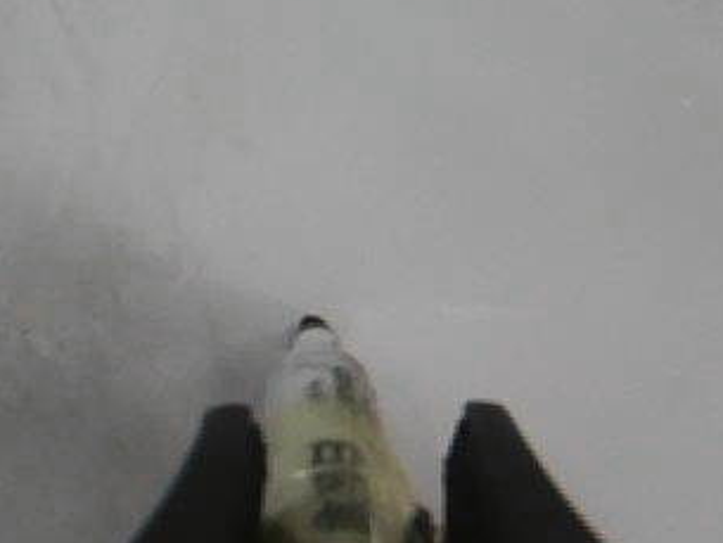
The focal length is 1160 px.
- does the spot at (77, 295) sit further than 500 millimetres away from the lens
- No
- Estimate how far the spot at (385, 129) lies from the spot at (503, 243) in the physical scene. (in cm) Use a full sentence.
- The Euclidean distance from the spot at (503, 243) to the spot at (385, 129) measures 2.5 centimetres.
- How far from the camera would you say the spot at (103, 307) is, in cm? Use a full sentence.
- Seen from the camera, the spot at (103, 307) lies at a depth of 19.8 centimetres.
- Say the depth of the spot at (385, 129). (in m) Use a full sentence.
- In camera coordinates, the spot at (385, 129) has a depth of 0.179 metres.
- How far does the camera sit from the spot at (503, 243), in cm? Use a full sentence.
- In camera coordinates, the spot at (503, 243) has a depth of 17.6 centimetres.
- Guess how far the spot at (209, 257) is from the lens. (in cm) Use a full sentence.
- From the viewpoint of this photo, the spot at (209, 257) is 19.1 centimetres away.
